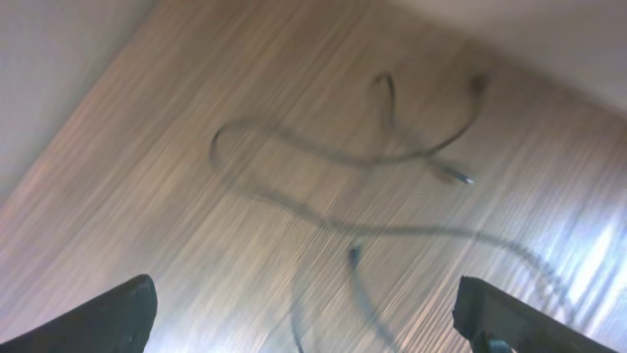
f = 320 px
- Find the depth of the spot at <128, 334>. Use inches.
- Around 3 in
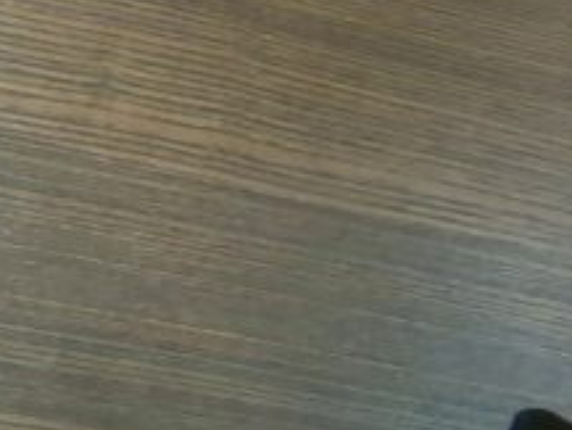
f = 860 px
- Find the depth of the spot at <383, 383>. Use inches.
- Around 11 in
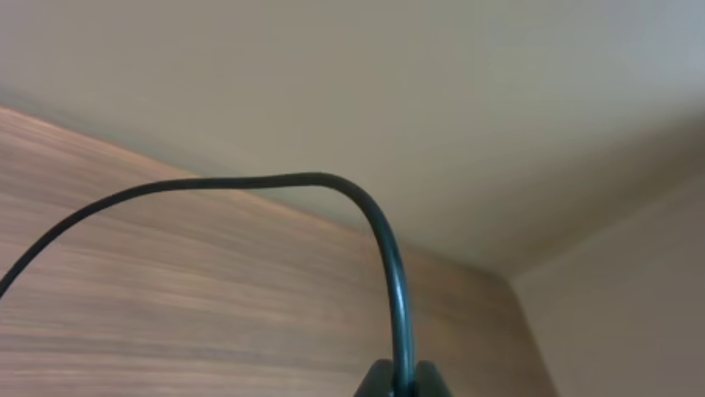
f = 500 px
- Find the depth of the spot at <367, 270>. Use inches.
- Around 29 in
